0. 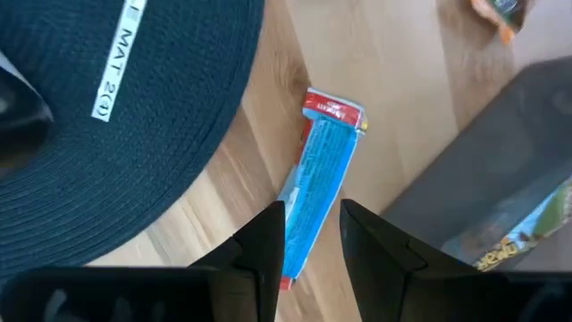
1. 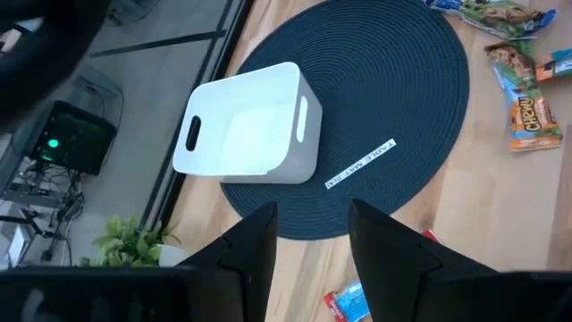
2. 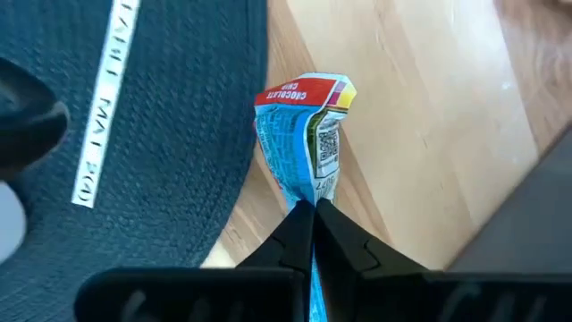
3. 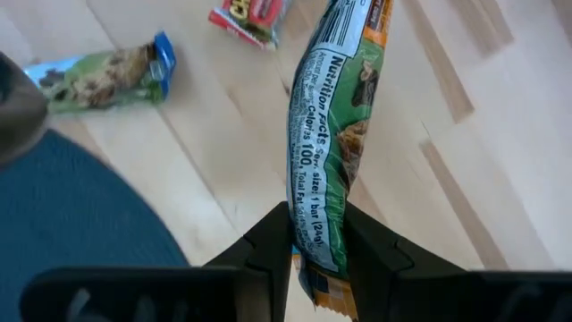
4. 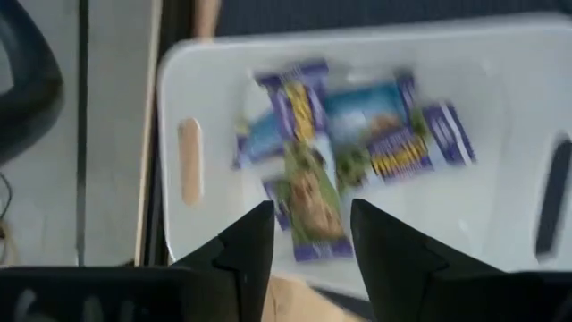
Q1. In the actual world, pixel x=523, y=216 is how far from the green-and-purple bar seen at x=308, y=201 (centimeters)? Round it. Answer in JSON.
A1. {"estimate_cm": 13}

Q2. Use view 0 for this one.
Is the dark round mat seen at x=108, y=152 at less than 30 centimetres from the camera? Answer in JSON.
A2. {"estimate": true}

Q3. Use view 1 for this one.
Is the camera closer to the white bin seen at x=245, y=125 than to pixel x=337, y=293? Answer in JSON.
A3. {"estimate": false}

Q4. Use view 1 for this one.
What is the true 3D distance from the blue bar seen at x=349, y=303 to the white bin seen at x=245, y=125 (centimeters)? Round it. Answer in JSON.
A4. {"estimate_cm": 30}

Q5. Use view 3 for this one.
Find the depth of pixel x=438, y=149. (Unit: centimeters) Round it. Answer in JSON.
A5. {"estimate_cm": 19}

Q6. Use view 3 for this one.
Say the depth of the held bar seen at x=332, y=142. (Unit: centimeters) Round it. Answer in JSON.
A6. {"estimate_cm": 8}

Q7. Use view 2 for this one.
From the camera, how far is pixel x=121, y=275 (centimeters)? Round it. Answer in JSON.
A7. {"estimate_cm": 4}

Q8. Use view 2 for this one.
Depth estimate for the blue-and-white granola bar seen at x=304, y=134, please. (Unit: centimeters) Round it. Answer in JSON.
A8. {"estimate_cm": 10}

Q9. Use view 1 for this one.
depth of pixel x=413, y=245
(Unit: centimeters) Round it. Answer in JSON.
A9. {"estimate_cm": 7}

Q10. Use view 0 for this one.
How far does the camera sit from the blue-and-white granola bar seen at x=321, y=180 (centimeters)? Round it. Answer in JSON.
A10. {"estimate_cm": 17}

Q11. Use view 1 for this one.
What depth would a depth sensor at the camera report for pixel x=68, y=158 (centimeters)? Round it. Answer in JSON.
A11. {"estimate_cm": 235}

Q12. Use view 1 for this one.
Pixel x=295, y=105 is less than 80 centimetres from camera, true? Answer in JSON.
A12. {"estimate": true}

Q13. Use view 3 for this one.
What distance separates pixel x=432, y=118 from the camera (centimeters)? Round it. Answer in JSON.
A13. {"estimate_cm": 19}

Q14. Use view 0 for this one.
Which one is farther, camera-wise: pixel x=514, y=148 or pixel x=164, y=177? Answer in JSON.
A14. {"estimate": "pixel x=514, y=148"}

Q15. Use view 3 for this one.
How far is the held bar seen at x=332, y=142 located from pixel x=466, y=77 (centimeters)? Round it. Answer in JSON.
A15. {"estimate_cm": 16}

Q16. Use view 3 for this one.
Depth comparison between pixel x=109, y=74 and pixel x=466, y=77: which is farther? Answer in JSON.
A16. {"estimate": "pixel x=466, y=77"}

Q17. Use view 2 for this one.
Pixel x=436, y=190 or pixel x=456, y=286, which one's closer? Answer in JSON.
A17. {"estimate": "pixel x=456, y=286"}

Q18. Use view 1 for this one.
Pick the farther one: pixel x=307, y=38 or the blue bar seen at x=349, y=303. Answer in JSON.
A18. {"estimate": "pixel x=307, y=38"}

